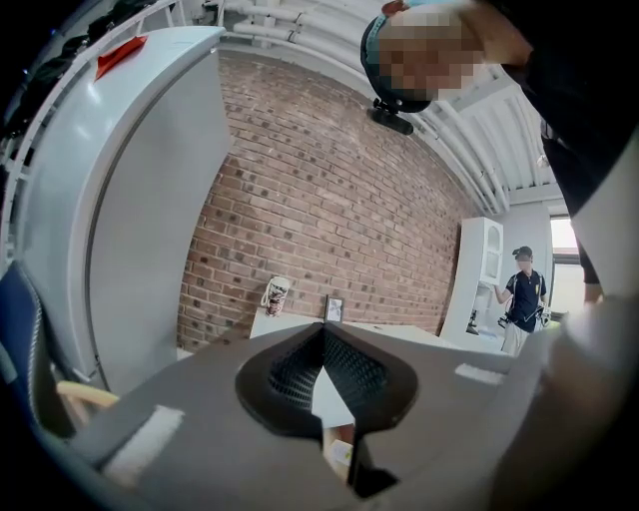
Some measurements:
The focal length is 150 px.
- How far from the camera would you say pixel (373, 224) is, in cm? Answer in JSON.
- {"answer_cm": 91.3}
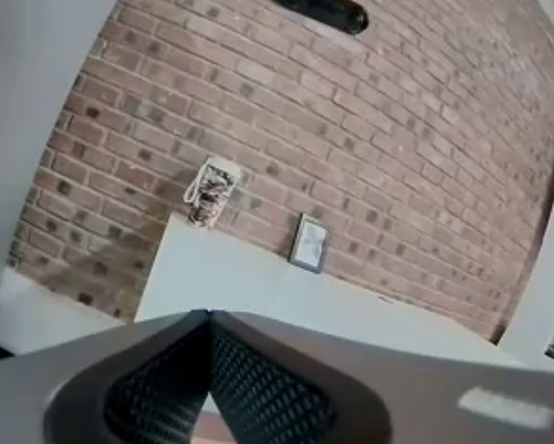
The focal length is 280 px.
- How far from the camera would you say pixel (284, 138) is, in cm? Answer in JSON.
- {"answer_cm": 79.4}
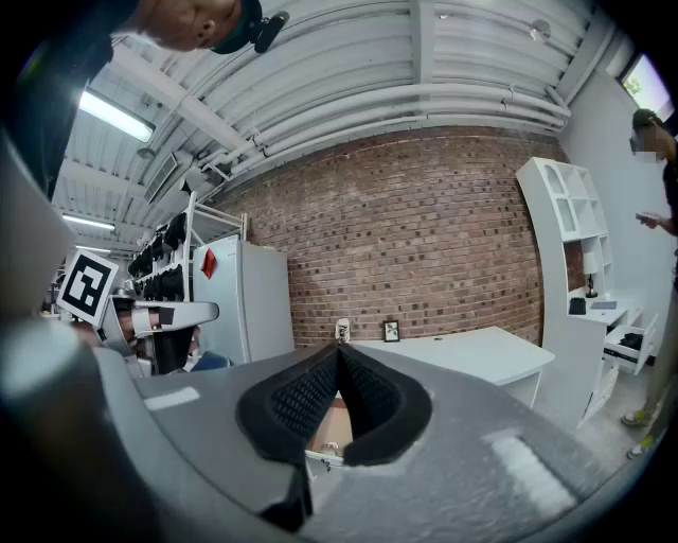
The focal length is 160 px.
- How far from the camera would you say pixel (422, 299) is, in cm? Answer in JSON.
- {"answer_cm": 103.5}
